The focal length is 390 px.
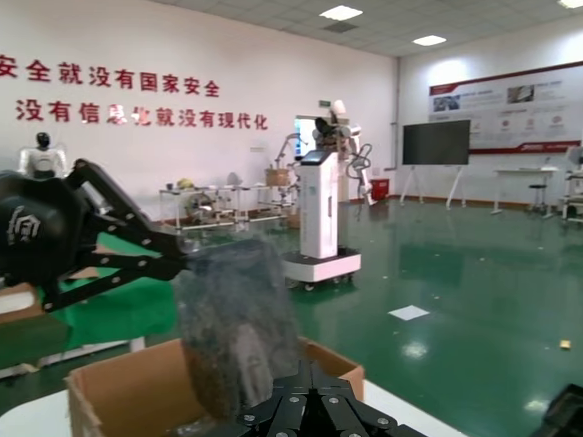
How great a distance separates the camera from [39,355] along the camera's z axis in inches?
90.05

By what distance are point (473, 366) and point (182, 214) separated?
4.460 metres

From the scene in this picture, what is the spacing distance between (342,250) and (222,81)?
376.1cm

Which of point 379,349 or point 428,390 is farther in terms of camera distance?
point 379,349

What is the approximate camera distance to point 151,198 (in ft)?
18.385

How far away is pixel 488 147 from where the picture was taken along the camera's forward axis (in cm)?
663.9

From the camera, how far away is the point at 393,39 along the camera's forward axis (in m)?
6.824

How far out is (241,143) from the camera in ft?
20.637

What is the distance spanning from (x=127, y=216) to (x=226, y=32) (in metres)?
6.449

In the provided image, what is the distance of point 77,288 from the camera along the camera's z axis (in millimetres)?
280

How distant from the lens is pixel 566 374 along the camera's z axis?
2.016 metres

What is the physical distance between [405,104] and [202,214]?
4728 mm

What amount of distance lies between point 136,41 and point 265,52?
79.12 inches

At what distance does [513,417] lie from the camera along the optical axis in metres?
1.696

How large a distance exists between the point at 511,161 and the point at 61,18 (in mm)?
6838

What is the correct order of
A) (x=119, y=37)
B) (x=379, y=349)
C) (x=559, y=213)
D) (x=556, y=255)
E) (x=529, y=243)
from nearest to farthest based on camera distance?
(x=379, y=349), (x=556, y=255), (x=529, y=243), (x=119, y=37), (x=559, y=213)

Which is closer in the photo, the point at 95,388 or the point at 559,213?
the point at 95,388

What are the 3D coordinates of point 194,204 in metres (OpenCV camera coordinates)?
(-1.399, -0.200, 5.640)

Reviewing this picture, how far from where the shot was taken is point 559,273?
360.6 centimetres

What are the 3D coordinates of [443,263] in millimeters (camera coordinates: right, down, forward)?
(1534, 456, 3959)

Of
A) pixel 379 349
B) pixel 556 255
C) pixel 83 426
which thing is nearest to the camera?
pixel 83 426

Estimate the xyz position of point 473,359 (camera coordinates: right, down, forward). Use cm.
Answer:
(101.9, 79.1, 217.6)

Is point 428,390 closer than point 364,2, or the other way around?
point 428,390
